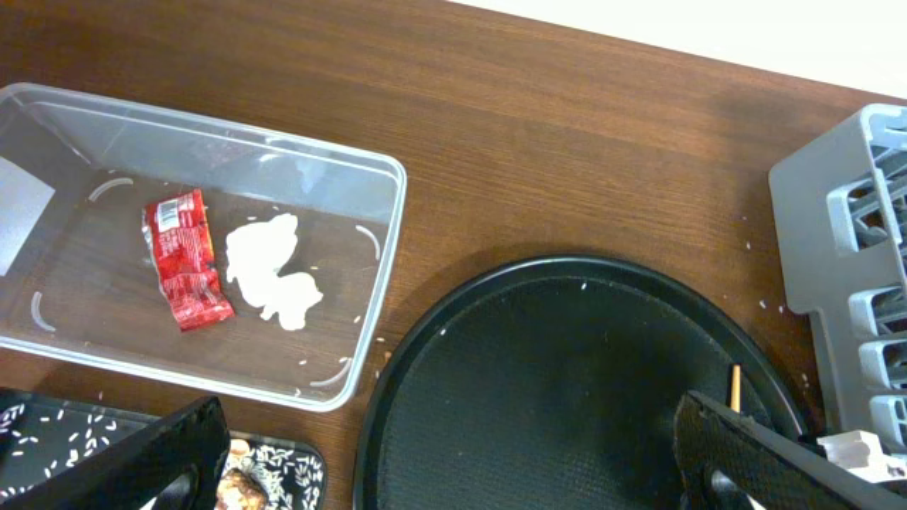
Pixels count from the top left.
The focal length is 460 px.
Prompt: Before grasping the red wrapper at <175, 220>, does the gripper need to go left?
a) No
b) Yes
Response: b

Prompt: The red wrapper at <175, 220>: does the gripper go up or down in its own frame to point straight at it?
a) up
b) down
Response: b

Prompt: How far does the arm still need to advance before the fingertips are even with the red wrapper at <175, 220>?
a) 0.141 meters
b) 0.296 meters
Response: b

